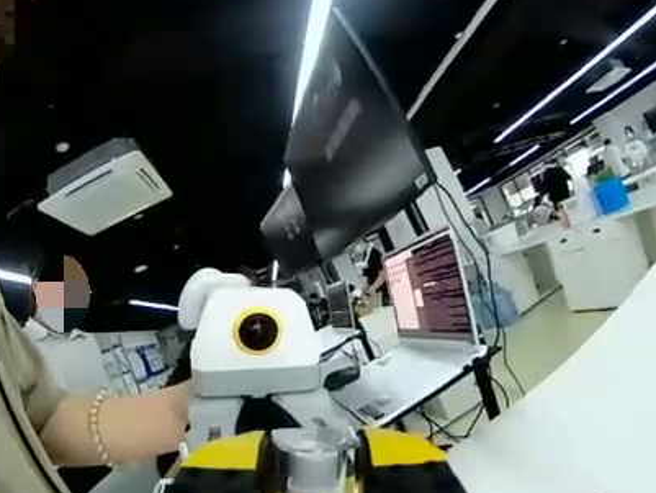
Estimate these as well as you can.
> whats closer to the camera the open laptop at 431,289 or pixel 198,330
pixel 198,330
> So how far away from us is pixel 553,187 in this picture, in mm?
3240 mm
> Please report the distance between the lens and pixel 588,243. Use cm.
214.5 cm
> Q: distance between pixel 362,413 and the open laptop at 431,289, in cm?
29.7 cm
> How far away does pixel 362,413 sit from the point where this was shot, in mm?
563 mm
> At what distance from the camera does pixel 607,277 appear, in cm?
200.5 cm
